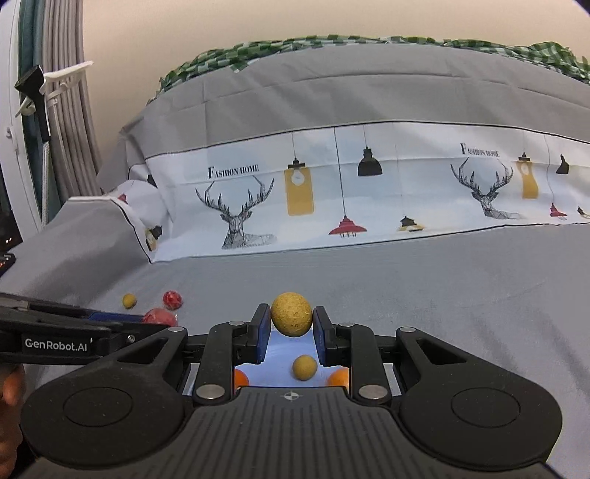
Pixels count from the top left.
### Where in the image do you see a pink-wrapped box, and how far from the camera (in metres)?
not found

### Answer this for the image: the yellow fruit at pixel (291, 314) closer to the camera than the spot at (166, 283)?
yes

### Camera distance of the spot at (342, 115) (metres)? Round it.
0.57 meters

